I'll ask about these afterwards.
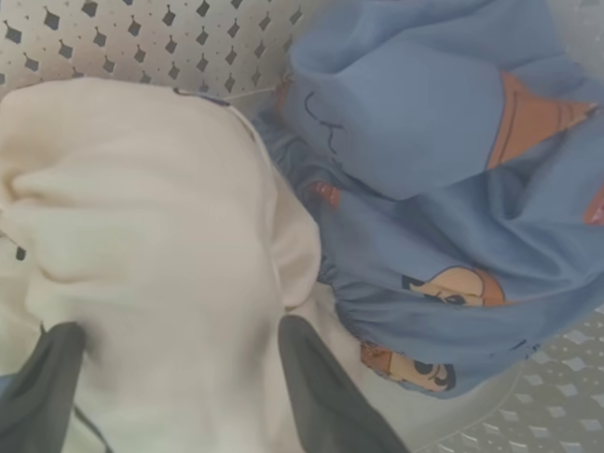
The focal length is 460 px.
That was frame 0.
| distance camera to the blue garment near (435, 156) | 14.9cm |
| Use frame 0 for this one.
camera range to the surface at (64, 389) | 7.9cm |
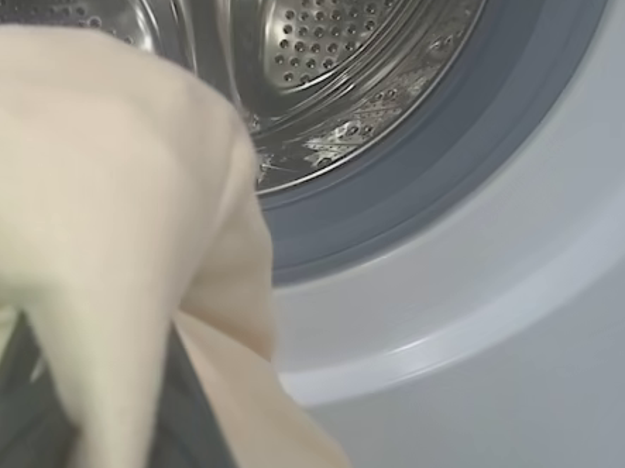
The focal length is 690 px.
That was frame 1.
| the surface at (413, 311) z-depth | 42.0cm |
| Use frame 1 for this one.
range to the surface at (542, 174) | 38.9cm |
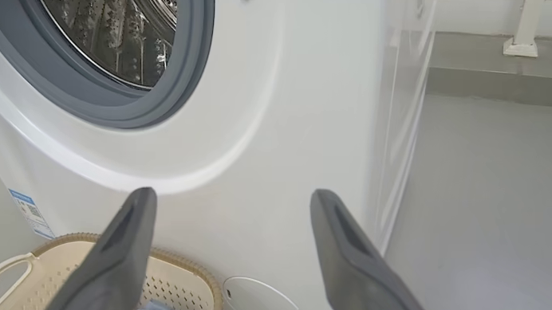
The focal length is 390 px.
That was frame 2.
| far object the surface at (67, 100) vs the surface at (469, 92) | The surface at (469, 92) |
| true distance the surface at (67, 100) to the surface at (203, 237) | 23.1cm |
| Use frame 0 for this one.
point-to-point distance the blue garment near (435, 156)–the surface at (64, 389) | 12.1cm |
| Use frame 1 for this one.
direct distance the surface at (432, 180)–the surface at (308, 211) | 6.4cm |
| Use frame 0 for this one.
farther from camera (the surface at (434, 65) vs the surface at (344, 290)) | The surface at (344, 290) |
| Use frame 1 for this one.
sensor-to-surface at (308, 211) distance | 39.1cm |
